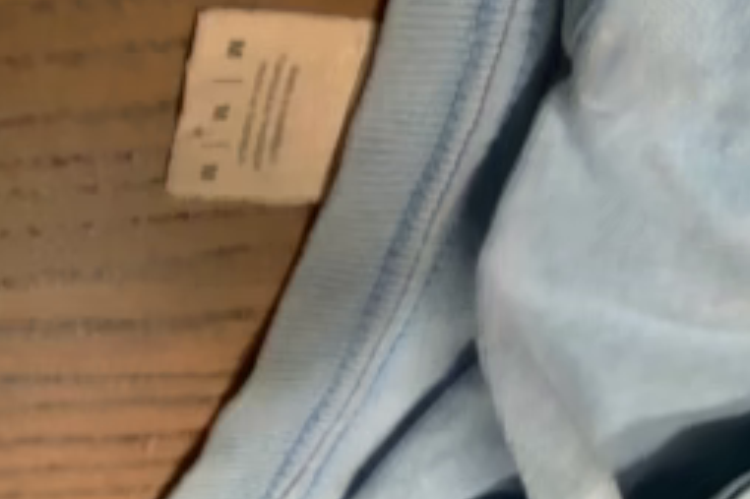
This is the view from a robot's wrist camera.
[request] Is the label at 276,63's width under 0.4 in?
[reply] No.
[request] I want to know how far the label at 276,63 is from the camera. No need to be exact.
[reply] From the lens, the label at 276,63 is about 5 in away.
